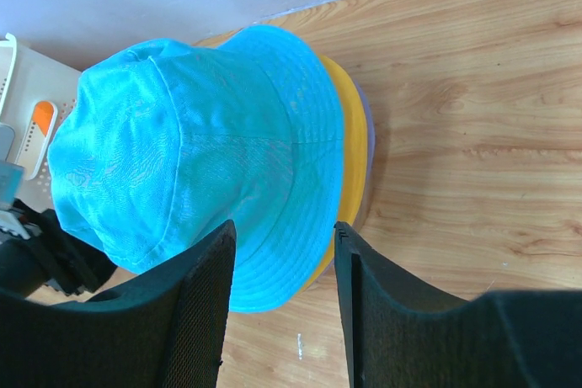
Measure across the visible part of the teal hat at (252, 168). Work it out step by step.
Actual size: about 21.6 cm
Opposite edges: (77, 100), (358, 209)
Size in the image = sqrt((358 - 77)^2 + (209 - 100)^2) = 301 px
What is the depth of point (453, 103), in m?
0.344
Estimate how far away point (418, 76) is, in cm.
36.9
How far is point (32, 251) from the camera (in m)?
0.348
